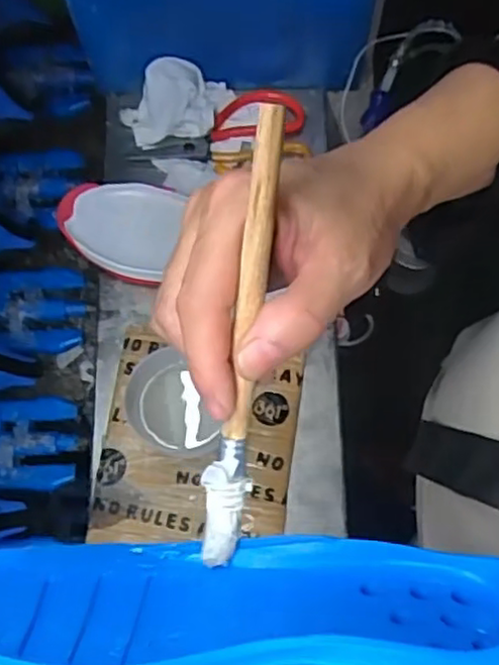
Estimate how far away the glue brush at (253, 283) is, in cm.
26.1
